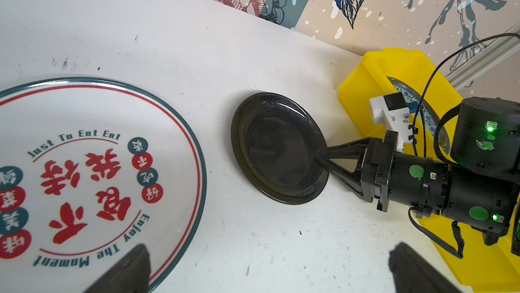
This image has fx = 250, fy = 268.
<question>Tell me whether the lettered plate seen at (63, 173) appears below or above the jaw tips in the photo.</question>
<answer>Above</answer>
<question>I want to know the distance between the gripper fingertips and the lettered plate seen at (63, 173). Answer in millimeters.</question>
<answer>212 mm</answer>
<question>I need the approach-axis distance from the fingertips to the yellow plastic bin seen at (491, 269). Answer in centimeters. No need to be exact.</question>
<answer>14 cm</answer>
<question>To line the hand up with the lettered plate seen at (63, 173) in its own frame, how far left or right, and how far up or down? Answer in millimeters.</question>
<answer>Left: 175 mm; down: 50 mm</answer>
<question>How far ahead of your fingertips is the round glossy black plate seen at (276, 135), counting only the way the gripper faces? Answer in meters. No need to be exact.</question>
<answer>0.24 m</answer>
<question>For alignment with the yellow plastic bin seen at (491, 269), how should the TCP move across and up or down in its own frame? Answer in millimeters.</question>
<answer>Right: 301 mm; down: 235 mm</answer>
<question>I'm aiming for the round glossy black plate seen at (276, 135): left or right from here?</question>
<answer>Right</answer>
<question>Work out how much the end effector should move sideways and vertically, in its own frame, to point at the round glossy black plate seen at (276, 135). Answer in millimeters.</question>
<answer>Right: 15 mm; down: 95 mm</answer>
